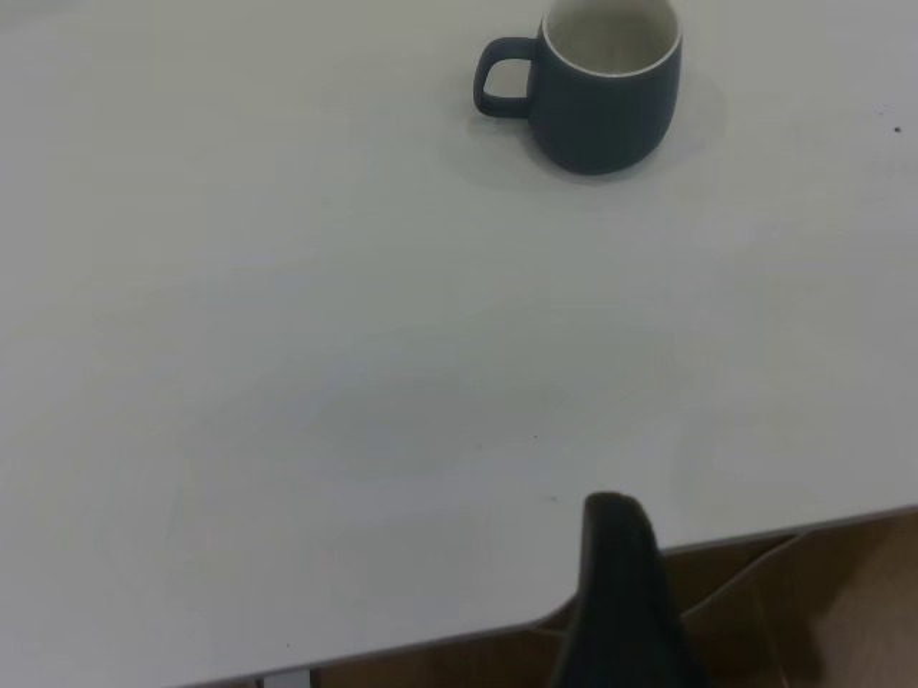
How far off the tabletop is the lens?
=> About 18.4 inches
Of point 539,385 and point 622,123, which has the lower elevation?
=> Point 539,385
